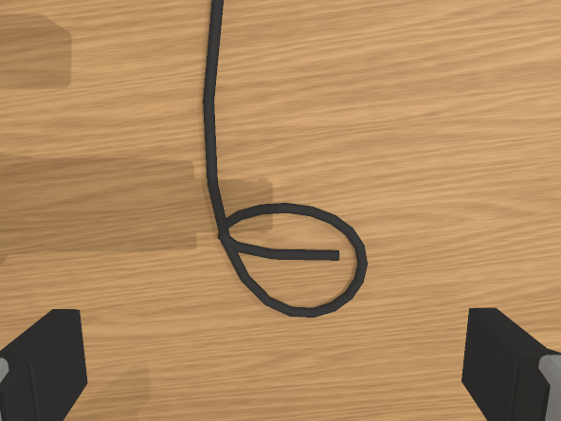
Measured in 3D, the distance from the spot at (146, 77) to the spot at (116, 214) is 3.5 in.
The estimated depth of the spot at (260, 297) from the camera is 11.9 in.
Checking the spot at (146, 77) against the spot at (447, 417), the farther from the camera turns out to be the spot at (447, 417).
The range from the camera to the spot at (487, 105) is 10.9 in.
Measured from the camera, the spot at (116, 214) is 11.7 in away.
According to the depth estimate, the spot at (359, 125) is 11.0 in from the camera.
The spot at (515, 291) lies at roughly 12.0 in from the camera.
